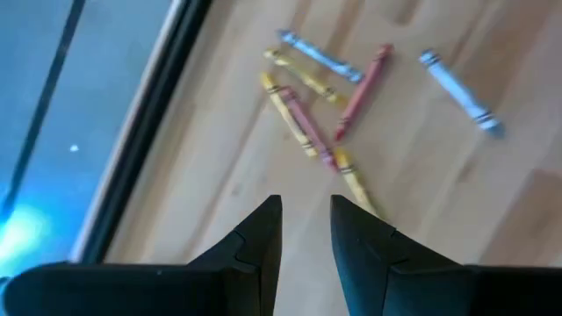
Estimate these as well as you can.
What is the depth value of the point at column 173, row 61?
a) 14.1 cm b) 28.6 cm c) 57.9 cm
b
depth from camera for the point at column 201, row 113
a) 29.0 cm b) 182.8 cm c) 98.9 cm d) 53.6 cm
a
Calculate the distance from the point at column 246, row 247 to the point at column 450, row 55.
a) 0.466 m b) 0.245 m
b
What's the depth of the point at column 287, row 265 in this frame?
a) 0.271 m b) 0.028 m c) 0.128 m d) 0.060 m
a
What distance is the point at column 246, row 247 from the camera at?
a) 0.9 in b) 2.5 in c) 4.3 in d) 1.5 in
b
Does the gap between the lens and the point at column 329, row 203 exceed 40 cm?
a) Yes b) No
b
